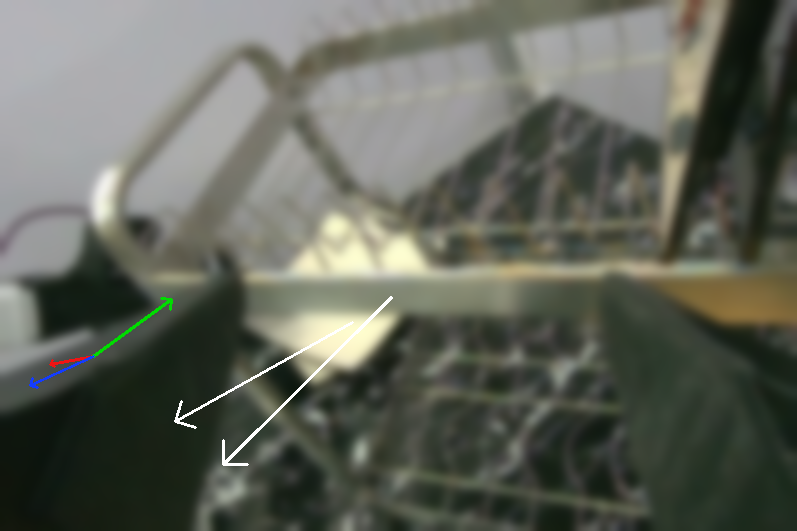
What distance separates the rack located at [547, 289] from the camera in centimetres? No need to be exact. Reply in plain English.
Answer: Estimated at 25 cm.
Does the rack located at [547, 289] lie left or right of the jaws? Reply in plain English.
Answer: I'd say right.
